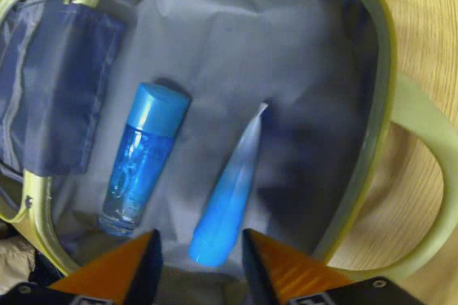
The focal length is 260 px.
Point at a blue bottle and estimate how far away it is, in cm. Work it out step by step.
Pixel: (143, 157)
Opposite edges: (117, 153), (162, 168)
Size in pixels = sqrt((162 - 117)^2 + (168 - 153)^2) = 47 px
Real size ≈ 3.5 cm
Depth = focal length * real size / size in pixels = 260 * 3.5 / 47 = 19.4 cm
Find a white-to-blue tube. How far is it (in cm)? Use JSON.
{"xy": [231, 190], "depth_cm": 15.4}
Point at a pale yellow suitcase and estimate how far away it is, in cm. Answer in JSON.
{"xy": [381, 68], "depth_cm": 9.5}
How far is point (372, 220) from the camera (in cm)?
14.9
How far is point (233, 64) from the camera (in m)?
0.176
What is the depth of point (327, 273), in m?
0.079
